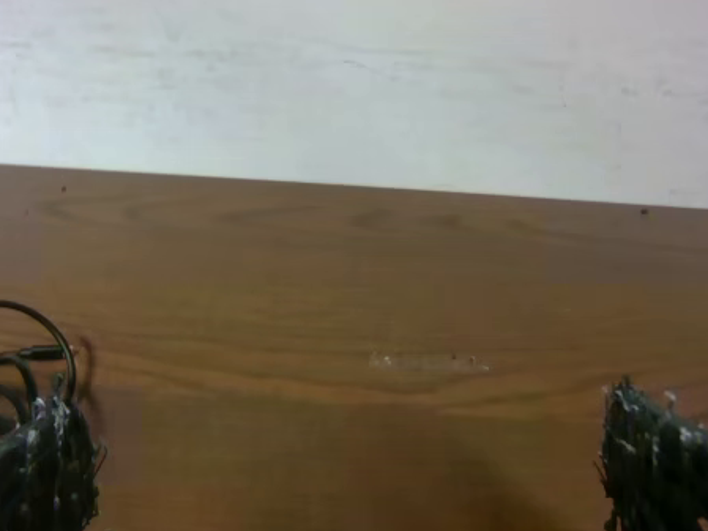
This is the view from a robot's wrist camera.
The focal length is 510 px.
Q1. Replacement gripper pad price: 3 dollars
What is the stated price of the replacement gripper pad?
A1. 3 dollars

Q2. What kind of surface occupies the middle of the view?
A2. A brown, wood-grained surface

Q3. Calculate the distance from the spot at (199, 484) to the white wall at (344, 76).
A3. approx. 43 cm

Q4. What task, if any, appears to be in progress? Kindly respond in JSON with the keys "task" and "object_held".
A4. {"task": "none evident", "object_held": false}

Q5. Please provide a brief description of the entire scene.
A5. The photo shows a brown, wood-grained surface with a plain whitish area beyond it. Two dark, rough-textured gripper fingers appear at the lower left and lower right, with black cabling beside the left one. No object is held between the fingers.

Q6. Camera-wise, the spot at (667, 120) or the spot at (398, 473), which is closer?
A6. the spot at (398, 473)

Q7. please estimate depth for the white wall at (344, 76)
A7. approx. 55 cm

